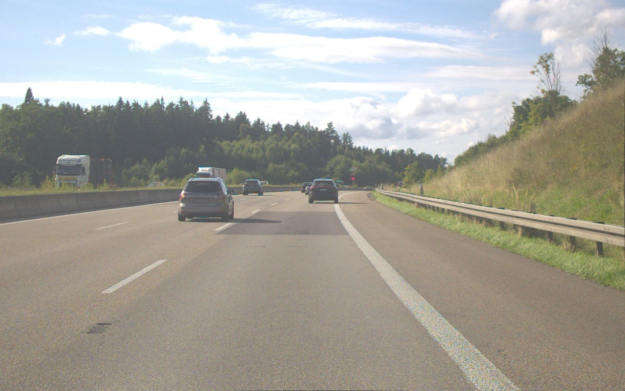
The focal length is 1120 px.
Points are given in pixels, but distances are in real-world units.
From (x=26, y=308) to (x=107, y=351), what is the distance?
349 centimetres

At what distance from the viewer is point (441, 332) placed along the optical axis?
11049 mm

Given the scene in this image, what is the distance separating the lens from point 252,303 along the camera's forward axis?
13691 millimetres

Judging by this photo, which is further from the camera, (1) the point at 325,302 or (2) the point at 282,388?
(1) the point at 325,302

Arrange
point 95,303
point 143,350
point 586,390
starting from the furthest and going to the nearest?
1. point 95,303
2. point 143,350
3. point 586,390

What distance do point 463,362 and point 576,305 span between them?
477 centimetres

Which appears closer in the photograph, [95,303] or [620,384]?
[620,384]

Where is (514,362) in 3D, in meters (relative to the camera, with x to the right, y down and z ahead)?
(1.72, 1.43, 9.41)

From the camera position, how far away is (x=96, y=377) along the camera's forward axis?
28.4 feet

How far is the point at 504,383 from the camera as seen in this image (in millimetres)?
8385

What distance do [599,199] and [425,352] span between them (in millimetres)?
22798

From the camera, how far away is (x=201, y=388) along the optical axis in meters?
8.04

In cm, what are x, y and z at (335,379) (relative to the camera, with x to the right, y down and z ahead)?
(19, 141, 844)

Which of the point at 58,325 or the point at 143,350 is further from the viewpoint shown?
the point at 58,325

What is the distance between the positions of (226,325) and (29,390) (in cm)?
376

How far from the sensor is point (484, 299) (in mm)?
14381

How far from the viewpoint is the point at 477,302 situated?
45.8 ft

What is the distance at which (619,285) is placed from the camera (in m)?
15.7

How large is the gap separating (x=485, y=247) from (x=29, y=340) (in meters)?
16.0

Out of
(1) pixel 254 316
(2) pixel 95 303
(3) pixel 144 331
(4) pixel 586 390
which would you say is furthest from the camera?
(2) pixel 95 303

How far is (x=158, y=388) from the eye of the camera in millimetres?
8202

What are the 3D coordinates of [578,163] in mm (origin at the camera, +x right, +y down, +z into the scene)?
(9237, -956, 38381)

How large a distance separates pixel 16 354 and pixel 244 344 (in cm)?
207
